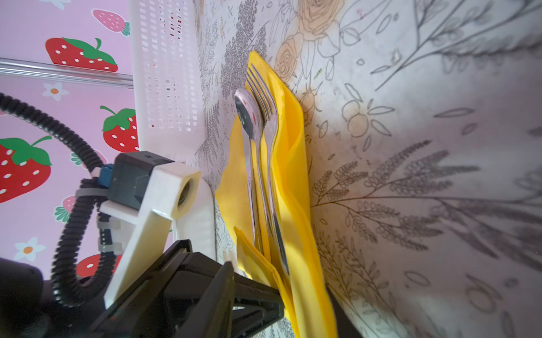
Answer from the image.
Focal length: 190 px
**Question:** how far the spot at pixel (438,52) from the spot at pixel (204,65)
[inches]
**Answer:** Estimated: 14.0 inches.

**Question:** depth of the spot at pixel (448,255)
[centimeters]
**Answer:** Close to 6.3 centimeters.

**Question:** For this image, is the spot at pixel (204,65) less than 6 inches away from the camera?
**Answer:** nope

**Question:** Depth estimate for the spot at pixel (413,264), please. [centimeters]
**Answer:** It's 7.2 centimeters away.

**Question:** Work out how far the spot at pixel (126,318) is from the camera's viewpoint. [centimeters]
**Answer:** I'd say 10.2 centimeters.

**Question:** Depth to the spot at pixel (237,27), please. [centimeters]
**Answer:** The camera is 20.3 centimeters from the spot at pixel (237,27).

